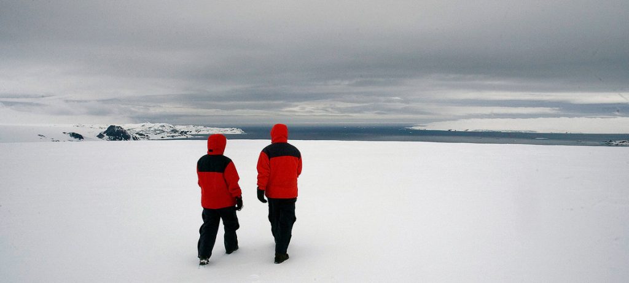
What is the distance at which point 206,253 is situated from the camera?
4535mm

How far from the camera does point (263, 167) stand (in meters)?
4.65

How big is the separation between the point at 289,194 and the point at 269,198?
1.02ft

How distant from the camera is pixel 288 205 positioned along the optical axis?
482 centimetres

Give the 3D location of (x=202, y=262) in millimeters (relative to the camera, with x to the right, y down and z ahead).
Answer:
(-1449, 1564, 4520)

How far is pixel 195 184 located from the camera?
1069 centimetres

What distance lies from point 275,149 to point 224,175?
747mm

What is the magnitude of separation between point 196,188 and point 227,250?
219 inches

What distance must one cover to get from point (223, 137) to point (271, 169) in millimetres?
768

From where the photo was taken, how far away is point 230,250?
4969 millimetres

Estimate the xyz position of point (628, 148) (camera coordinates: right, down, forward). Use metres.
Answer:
(19.39, 0.42, 21.62)

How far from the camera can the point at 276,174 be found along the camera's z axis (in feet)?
15.5

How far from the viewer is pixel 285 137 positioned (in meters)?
4.89

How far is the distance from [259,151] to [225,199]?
17089 millimetres

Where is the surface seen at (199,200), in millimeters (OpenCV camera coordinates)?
(-2810, 1439, 8531)

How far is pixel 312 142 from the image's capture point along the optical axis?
28.1m

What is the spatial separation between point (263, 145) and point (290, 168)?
2248 centimetres

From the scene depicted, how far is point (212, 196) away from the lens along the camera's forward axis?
4.58 m
